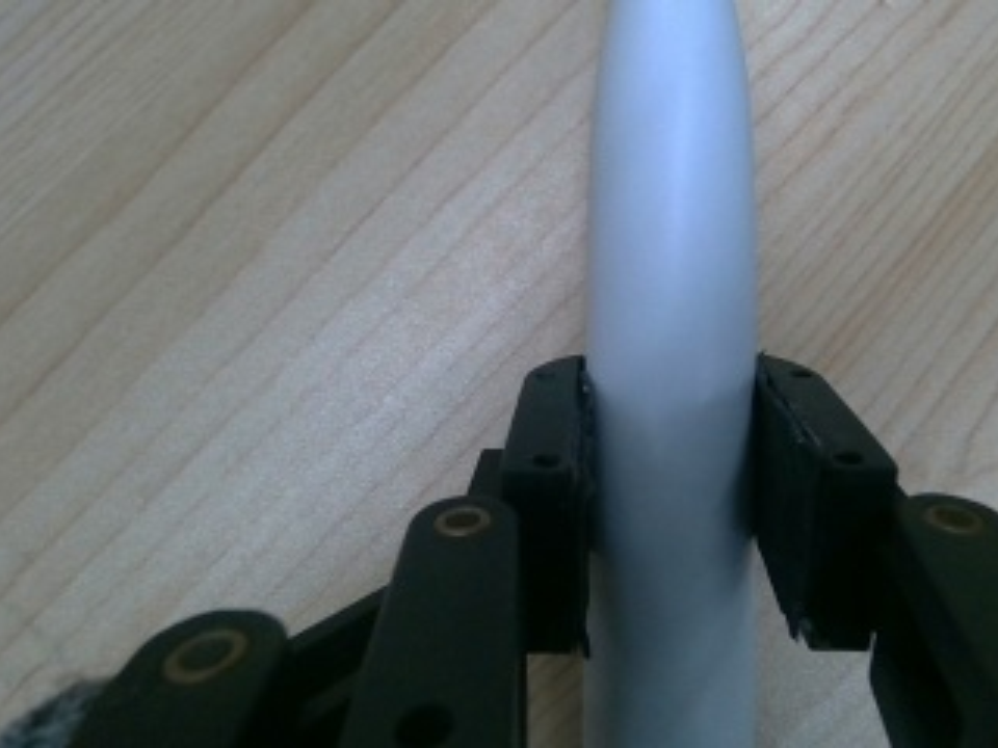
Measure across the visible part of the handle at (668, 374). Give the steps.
Real span ~ 2.2 cm
Edges: (587, 374), (753, 374)
Span in the image = 753 - 587 = 166 px
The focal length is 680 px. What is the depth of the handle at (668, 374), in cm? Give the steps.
Distance = focal length * real span / span in the image = 680 * 2.2 / 166 = 9.0 cm
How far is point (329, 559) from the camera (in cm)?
11.1
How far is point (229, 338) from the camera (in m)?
0.110
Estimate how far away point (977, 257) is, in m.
0.114
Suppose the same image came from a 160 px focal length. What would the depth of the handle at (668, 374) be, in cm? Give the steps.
Distance = focal length * real span / span in the image = 160 * 2.2 / 166 = 2.1 cm
